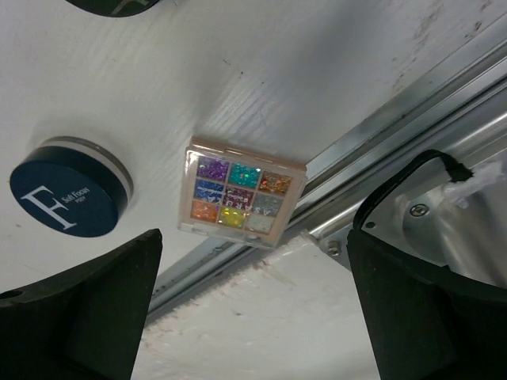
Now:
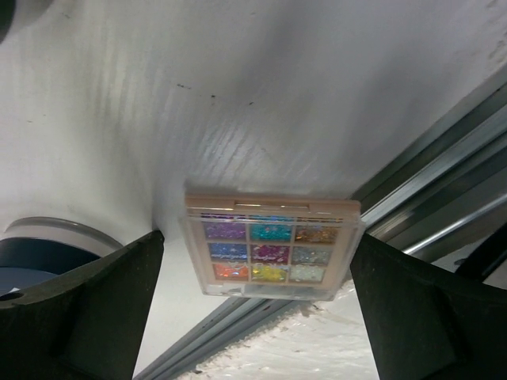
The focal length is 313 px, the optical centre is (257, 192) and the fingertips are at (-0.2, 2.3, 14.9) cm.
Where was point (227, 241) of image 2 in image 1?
[211, 179]
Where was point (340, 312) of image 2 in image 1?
[281, 268]
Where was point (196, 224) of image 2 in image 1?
[194, 159]
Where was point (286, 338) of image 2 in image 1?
[232, 296]
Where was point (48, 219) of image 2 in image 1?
[80, 140]
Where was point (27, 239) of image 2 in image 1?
[67, 148]
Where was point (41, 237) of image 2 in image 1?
[77, 149]
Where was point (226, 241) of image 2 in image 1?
[210, 179]
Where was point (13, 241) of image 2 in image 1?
[56, 147]
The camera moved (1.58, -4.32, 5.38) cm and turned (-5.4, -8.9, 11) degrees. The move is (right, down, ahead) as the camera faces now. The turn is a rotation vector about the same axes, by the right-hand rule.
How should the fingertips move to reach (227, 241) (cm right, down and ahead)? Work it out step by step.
In image 1: (211, 179)
Lens distortion: small
Without the rotation = (211, 179) rotated by (5.4, 8.9, -11) degrees = (255, 154)
Disparity in y = 154 - 241 = -87 px
Pixels from centre = 154 - 192 = -38 px
Depth = (focal length * move down - pixels from centre * move ahead) / disparity = (313 * (-4.32) - (-38) * 5.38) / (-87) = (-1352.16 - (-204.44)) / (-87) = -1147.72 / (-87) = 13.2 cm
Right of the camera = (x - centre x) * depth / focal length = (227 - 257) * 13.2 / 313 = -1.3 cm
Down from the camera = (y - centre y) * depth / focal length = (241 - 192) * 13.2 / 313 = 2.1 cm
Offset = (right, down, depth) - fingertips = (-1.3, 2.1, 13.2) - (-0.2, 2.3, 14.9) = (-1.1, -0.2, -1.7) cm
Between the fingers? maybe
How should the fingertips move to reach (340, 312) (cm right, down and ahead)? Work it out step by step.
In image 1: (281, 268)
Lens distortion: small
Without the rotation = (281, 268) rotated by (5.4, 8.9, -11) degrees = (341, 228)
Disparity in y = 228 - 312 = -84 px
Pixels from centre = 228 - 192 = 36 px
Depth = (focal length * move down - pixels from centre * move ahead) / disparity = (313 * (-4.32) - 36 * 5.38) / (-84) = (-1352.16 - 193.68) / (-84) = -1545.84 / (-84) = 18.4 cm
Right of the camera = (x - centre x) * depth / focal length = (340 - 257) * 18.4 / 313 = 4.9 cm
Down from the camera = (y - centre y) * depth / focal length = (312 - 192) * 18.4 / 313 = 7.1 cm
Offset = (right, down, depth) - fingertips = (4.9, 7.1, 18.4) - (-0.2, 2.3, 14.9) = (5.1, 4.8, 3.5) cm
Between the fingers? no
